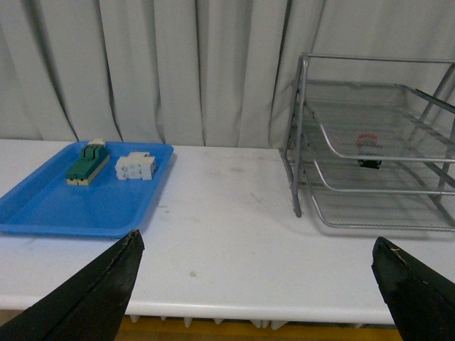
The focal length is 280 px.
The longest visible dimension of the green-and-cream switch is 118 millimeters.
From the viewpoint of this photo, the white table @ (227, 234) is 478 millimeters away.
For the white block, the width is 83 millimeters.
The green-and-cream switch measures 53 millimeters across.
